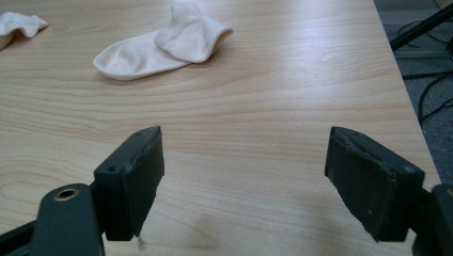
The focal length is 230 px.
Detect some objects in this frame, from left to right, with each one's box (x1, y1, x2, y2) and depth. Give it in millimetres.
1. white sock: [93, 2, 232, 80]; 221 mm
2. black cable: [402, 69, 453, 80]; 1082 mm

